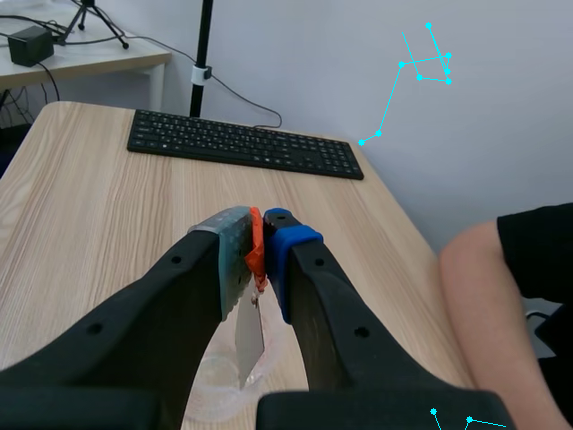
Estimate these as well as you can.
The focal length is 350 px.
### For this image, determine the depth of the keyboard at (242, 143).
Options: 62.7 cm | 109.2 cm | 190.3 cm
62.7 cm

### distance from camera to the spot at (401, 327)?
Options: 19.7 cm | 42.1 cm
42.1 cm

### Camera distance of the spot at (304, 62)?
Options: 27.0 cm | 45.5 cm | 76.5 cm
76.5 cm

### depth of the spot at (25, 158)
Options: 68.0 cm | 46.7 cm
46.7 cm

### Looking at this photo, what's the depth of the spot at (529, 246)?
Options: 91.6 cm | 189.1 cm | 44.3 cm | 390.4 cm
44.3 cm

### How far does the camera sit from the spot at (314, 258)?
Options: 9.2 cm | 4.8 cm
9.2 cm

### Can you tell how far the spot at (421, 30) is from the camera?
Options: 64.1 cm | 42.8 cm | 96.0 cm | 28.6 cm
64.1 cm

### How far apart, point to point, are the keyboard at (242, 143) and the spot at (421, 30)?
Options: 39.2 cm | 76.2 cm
39.2 cm

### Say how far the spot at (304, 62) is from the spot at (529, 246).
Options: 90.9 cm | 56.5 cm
56.5 cm

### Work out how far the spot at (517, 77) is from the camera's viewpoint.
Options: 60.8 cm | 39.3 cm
60.8 cm

